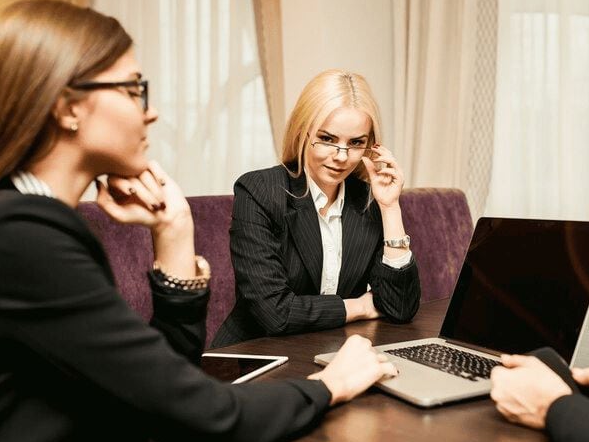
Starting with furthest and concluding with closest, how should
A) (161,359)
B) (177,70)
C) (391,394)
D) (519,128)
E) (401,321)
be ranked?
1. (177,70)
2. (519,128)
3. (401,321)
4. (391,394)
5. (161,359)

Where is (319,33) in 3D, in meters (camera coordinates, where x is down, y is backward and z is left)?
(-0.88, -3.37, -0.12)

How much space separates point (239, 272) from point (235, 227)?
5.3 inches

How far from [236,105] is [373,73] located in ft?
3.20

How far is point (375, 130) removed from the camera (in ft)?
6.86

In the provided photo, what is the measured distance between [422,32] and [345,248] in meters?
1.65

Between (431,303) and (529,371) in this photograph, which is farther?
(431,303)

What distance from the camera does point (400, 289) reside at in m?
1.86

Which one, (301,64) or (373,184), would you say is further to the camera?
(301,64)

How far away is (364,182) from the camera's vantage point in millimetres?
2257

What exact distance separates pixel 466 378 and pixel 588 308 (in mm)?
254

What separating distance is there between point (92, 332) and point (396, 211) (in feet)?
4.21

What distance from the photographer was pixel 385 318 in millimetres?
1899

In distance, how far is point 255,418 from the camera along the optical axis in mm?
944

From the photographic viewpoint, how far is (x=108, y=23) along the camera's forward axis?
1.06 meters

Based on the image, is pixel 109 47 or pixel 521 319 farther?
pixel 521 319

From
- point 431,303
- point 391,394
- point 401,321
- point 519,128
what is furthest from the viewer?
point 519,128

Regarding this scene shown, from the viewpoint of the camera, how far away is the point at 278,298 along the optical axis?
5.85ft

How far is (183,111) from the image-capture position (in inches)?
175

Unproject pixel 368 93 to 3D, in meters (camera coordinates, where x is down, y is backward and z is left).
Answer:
(-0.37, -2.09, -0.22)

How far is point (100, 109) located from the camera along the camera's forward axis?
3.38 ft

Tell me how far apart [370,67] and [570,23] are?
100cm

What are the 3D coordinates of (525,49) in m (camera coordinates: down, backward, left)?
(-0.72, -2.96, -0.97)
